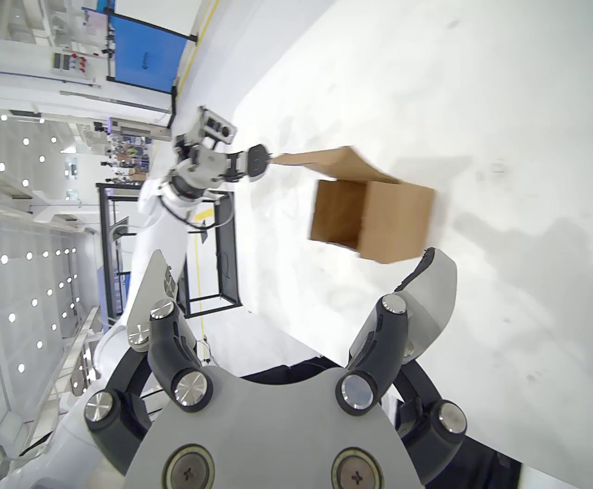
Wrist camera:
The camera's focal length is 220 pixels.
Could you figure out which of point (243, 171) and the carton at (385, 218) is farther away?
point (243, 171)
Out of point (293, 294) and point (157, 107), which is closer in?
point (293, 294)
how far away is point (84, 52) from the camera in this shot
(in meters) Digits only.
2.96
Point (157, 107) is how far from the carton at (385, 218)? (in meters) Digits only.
4.72
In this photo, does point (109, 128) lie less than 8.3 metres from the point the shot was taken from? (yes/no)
Yes.
